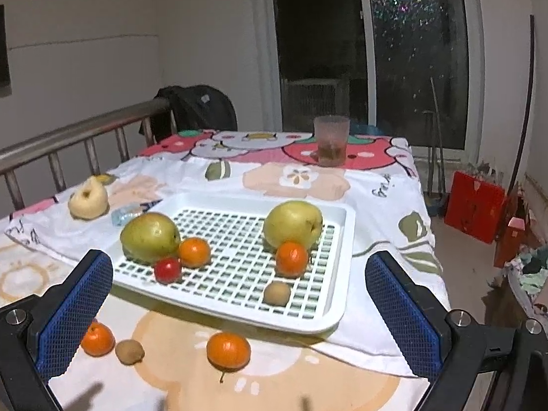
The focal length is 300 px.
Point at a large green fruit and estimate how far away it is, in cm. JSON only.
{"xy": [151, 237], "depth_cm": 35.9}
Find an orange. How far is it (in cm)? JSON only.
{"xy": [291, 255], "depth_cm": 32.5}
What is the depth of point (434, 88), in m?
1.695
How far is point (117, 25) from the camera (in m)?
2.033
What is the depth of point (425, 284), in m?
0.279
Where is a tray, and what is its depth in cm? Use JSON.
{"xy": [226, 288], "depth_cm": 32.6}
